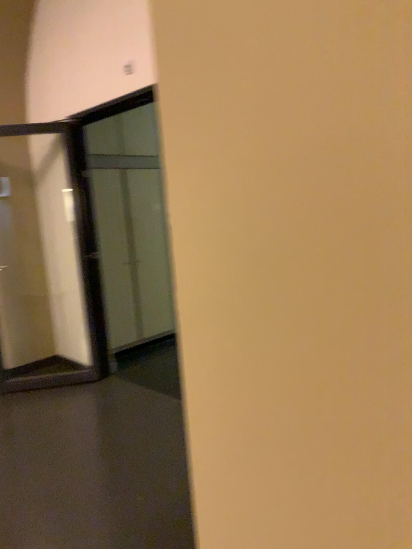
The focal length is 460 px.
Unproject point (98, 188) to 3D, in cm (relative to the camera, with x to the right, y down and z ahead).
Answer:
(-102, -77, 442)

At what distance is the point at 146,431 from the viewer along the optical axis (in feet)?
9.80

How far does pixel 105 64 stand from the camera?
316cm

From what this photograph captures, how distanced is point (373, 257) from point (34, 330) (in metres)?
4.12

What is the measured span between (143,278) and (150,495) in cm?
243

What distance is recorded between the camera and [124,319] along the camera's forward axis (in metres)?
4.25

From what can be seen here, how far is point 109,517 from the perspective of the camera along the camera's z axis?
218 centimetres

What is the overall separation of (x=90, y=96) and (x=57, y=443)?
8.06ft

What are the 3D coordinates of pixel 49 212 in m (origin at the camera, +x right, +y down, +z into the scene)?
(-1.42, -0.51, 4.20)

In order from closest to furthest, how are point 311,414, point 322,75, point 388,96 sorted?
point 388,96
point 322,75
point 311,414

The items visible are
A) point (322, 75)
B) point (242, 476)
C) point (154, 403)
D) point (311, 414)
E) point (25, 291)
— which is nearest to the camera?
point (322, 75)

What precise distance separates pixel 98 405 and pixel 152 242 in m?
1.74

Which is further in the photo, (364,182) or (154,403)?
(154,403)

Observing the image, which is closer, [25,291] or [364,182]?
[364,182]

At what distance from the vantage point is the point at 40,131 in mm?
3689

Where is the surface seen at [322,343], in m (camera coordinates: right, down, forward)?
(0.20, 0.13, 0.77)

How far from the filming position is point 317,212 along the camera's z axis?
74 centimetres

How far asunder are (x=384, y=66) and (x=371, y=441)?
56cm

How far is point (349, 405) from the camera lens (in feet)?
2.47

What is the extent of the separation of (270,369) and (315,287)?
8.0 inches

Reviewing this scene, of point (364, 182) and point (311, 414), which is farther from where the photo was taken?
point (311, 414)

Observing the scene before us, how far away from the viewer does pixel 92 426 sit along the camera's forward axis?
3.12m

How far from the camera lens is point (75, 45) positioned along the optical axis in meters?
3.47
